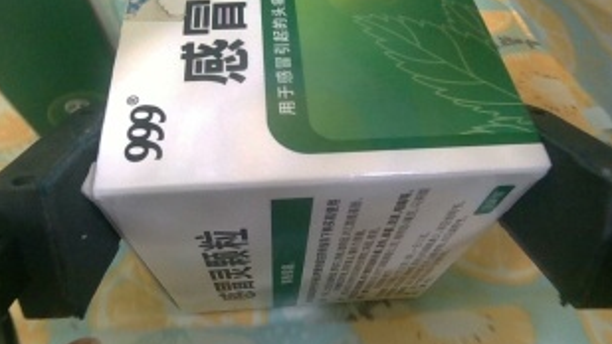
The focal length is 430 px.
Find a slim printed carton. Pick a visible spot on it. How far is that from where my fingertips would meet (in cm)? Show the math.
Where the fingertips would meet: pixel (304, 132), depth ≈ 10.8 cm
Slim printed carton: pixel (321, 149), depth ≈ 6.9 cm
Ahead = object depth - fingertip depth = 6.9 - 10.8 = -3.9 cm
Right of the fingertips ≈ 0.1 cm
Down from the fingertips ≈ 0.4 cm
Distance = sqrt(ahead^2 + right^2 + down^2) = sqrt((-3.9)^2 + 0.1^2 + 0.4^2) = 3.9 cm
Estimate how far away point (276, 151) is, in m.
0.068
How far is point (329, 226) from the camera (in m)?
0.079
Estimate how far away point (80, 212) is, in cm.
7.2
